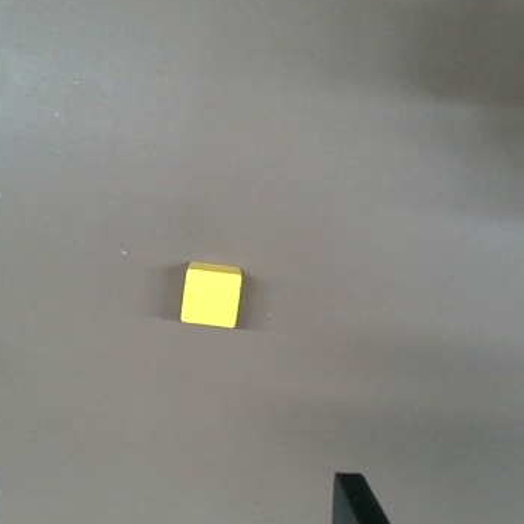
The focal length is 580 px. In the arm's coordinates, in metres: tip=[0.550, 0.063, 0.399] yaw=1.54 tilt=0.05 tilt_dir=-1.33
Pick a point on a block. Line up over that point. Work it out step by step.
Block: pixel (210, 294)
Spot straight below the gripper: (209, 293)
Offset right in the picture ≈ 0.001 m
Offset up in the picture ≈ 0.000 m
Picture right, in the arm's axes = (cos(yaw), sin(yaw)) = (cos(1.54), sin(1.54)) = (0.031, 1.000)
Picture up, in the arm's axes = (-sin(yaw), cos(yaw)) = (-1.000, 0.031)
Move = offset right × picture right + offset up × picture up = 0.001 × (0.031, 1.000) + 0.000 × (-1.000, 0.031) = (0.000, 0.001) m
Goal = tip + move = (0.550, 0.063) + (0.000, 0.001) = (0.550, 0.064) m
Distance to move = √(0.000² + 0.001²) = 0.001 m
Lined up to begin with (within 0.02 m)? 0.001 < 0.02, so yes
